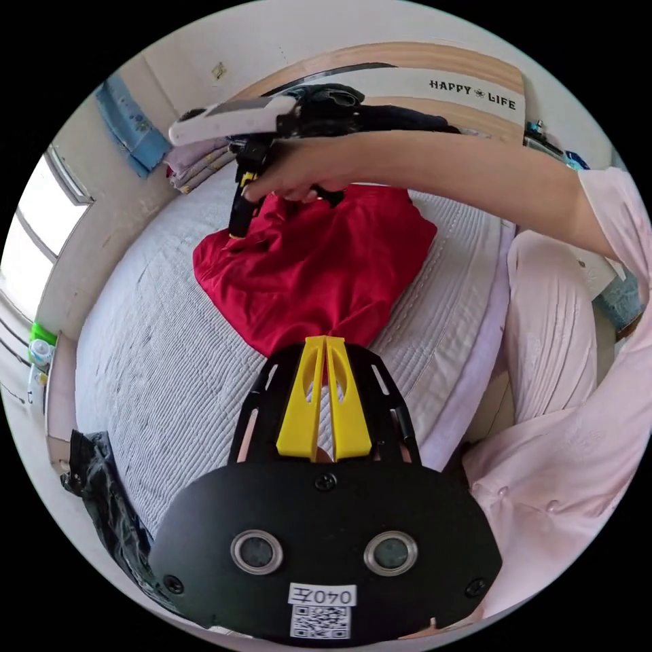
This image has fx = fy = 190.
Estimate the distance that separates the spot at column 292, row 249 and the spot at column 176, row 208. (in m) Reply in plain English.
About 1.525 m apart.
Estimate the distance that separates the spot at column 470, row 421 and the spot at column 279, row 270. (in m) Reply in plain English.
About 0.388 m apart.
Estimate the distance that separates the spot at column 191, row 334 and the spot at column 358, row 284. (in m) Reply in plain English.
About 0.380 m apart.
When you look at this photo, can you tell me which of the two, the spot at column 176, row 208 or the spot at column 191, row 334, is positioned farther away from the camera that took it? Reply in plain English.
the spot at column 176, row 208
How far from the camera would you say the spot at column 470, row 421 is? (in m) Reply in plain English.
Depth: 0.209 m.
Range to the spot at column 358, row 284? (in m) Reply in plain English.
Somewhere near 0.284 m.
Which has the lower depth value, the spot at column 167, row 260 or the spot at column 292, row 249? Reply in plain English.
The spot at column 292, row 249 is nearer the lens.
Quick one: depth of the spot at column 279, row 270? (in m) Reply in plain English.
Somewhere near 0.322 m.
